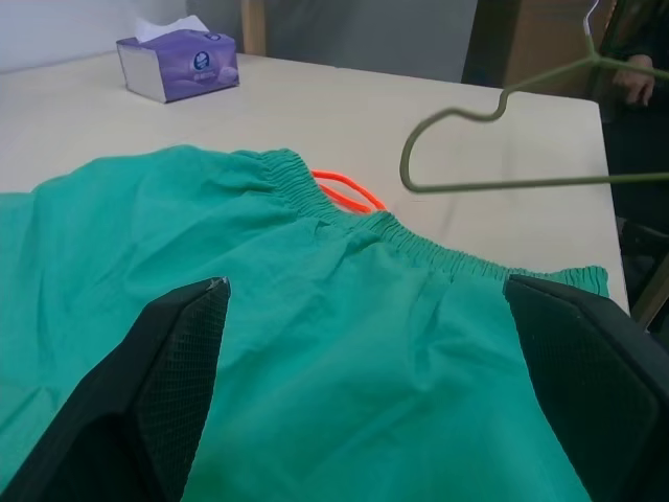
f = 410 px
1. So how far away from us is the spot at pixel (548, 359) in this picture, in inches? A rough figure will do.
3 in
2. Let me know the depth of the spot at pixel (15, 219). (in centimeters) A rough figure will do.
24 cm
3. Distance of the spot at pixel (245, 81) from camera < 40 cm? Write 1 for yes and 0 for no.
0
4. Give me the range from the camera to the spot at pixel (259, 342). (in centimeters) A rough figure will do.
16 cm
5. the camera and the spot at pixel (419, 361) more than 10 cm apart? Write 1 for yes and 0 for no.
1
